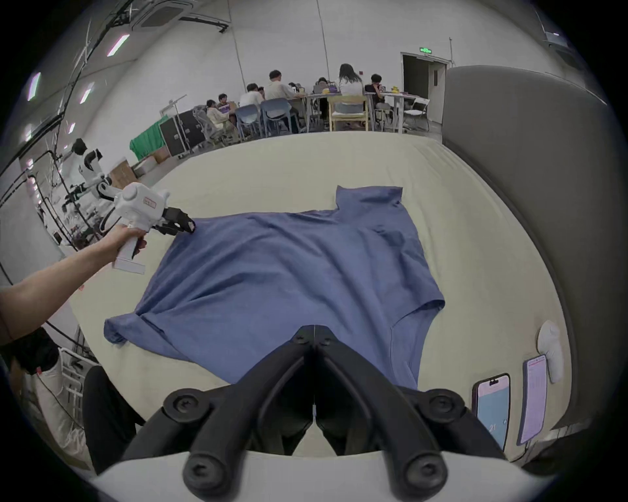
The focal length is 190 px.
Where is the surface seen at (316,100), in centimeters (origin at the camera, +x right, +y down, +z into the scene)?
(5.1, -302.5, 294.8)

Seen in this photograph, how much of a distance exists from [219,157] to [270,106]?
206.9cm

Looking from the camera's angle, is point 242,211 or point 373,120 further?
point 373,120

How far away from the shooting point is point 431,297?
0.252 m

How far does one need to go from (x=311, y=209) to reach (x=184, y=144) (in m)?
5.505

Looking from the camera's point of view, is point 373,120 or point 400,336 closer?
point 400,336

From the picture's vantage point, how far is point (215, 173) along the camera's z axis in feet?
2.603

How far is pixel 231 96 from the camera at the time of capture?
4214 millimetres

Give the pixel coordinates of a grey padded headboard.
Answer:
(526, 170)

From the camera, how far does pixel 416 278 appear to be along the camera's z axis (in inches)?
10.90

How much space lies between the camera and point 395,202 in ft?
1.390

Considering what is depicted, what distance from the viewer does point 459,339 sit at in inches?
8.14

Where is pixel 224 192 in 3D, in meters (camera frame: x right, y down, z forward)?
(-0.324, -0.217, 0.608)

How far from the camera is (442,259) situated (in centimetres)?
30.8

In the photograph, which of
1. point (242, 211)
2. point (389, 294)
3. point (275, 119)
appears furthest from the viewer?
point (275, 119)

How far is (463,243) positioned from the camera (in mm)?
325

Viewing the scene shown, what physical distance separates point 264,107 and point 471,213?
3.136 metres

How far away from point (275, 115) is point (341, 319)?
10.468 ft

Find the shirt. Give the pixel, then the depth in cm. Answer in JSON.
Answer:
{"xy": [289, 270], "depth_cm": 33.0}
